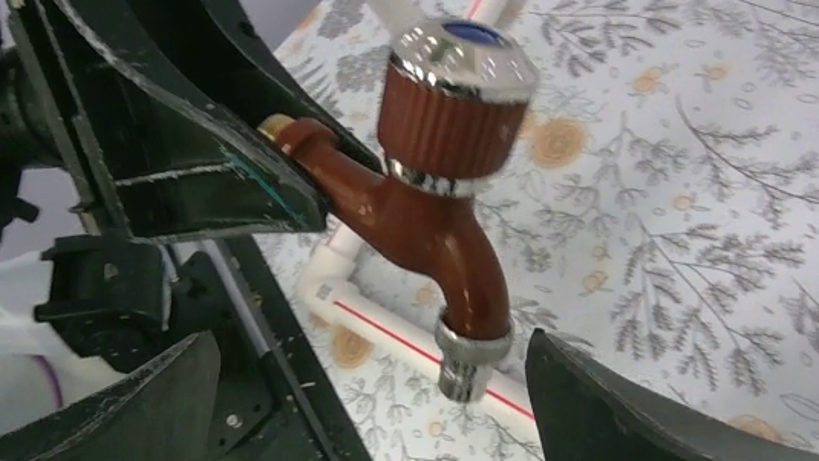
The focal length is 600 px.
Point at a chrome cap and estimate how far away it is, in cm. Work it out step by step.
Position in the image: (460, 57)
Opposite edges: (394, 42), (538, 78)
Size in the image = √((538 - 394)² + (78 - 42)²) = 148 px
Physical size ≈ 3.5 cm
Depth = focal length × physical size / size in the image = 600 × 3.5 / 148 = 14.2 cm
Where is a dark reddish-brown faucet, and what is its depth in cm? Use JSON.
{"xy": [460, 88], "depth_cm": 13.3}
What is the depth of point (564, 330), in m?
0.360
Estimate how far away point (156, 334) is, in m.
0.420
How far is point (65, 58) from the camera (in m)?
0.192
